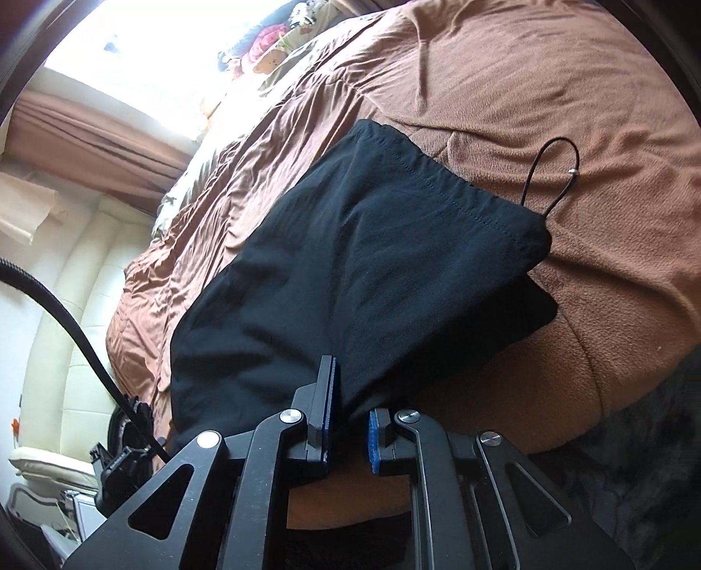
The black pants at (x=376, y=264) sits 124 mm from the camera.
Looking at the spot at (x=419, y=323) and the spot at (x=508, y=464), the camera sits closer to the spot at (x=508, y=464).
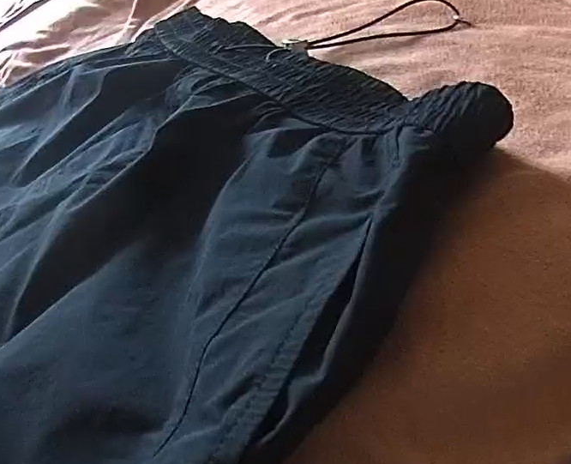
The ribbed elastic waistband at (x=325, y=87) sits 234 mm from the camera.
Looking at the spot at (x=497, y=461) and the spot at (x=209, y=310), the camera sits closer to the spot at (x=497, y=461).
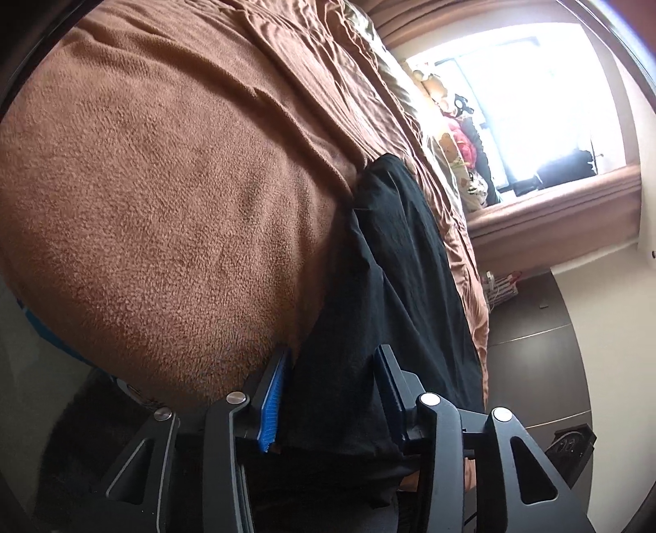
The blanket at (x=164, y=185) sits 79 mm from the camera.
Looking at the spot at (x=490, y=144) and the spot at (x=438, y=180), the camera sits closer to the spot at (x=438, y=180).
